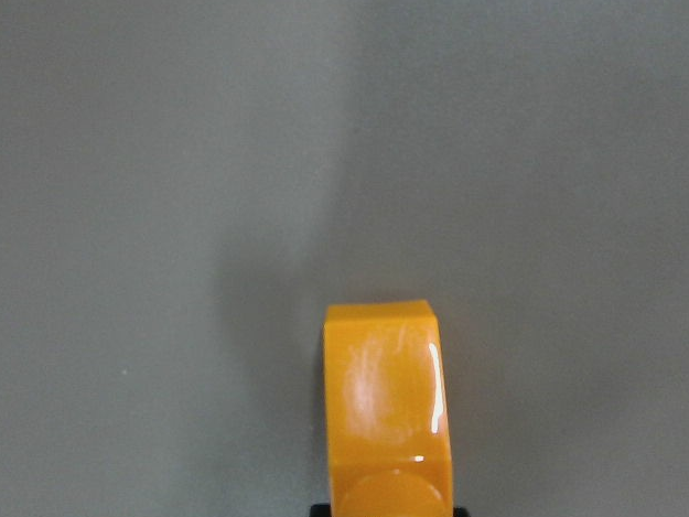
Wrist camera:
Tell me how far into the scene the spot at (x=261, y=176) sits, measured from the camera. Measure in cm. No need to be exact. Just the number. 16
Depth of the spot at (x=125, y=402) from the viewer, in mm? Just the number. 182
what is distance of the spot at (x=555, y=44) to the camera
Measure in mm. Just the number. 145
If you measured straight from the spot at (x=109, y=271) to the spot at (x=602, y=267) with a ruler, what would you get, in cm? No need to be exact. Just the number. 16
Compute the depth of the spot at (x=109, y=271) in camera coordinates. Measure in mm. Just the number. 173
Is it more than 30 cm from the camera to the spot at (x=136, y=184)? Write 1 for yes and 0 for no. 0
